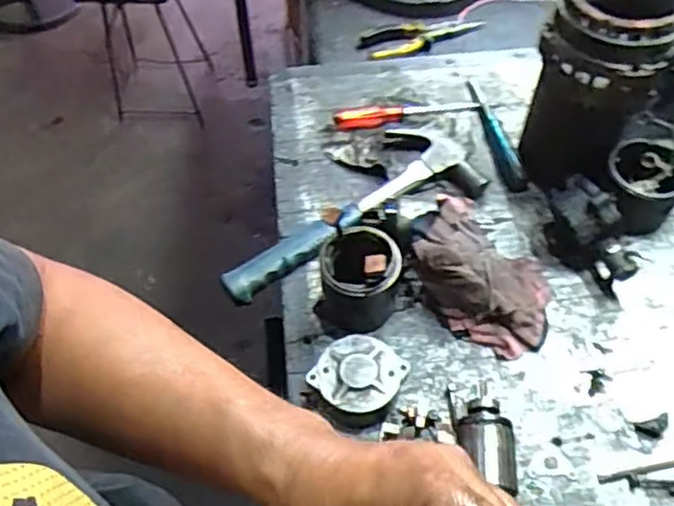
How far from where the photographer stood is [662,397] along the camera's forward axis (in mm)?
649

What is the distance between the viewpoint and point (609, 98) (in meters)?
0.67

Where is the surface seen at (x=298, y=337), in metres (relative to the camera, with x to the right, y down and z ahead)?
(-0.040, 0.089, 0.696)

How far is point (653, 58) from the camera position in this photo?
0.63 m

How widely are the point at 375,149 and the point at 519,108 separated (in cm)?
21.5

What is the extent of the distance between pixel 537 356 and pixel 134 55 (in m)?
1.70

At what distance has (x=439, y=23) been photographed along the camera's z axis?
101.1cm

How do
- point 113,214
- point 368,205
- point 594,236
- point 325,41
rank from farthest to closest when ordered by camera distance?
1. point 113,214
2. point 325,41
3. point 368,205
4. point 594,236

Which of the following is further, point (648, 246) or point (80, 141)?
point (80, 141)

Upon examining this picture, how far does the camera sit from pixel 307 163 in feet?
2.72

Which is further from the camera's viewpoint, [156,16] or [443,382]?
[156,16]

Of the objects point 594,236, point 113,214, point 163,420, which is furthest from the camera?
point 113,214

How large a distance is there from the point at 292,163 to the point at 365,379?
32.2 cm

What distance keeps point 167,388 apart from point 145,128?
1.65 metres

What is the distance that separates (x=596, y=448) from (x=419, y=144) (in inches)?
15.73

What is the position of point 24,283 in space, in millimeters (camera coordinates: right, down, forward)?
(-179, 18, 377)

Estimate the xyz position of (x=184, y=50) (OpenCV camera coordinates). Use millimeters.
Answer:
(-476, -632, 2054)

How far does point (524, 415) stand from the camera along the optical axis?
644mm

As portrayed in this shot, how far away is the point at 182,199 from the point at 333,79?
39.68 inches

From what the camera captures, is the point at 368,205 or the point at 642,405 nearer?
the point at 642,405

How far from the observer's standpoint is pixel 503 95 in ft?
2.95

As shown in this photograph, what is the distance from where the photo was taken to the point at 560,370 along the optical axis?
671mm

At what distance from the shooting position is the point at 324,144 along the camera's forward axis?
841 mm
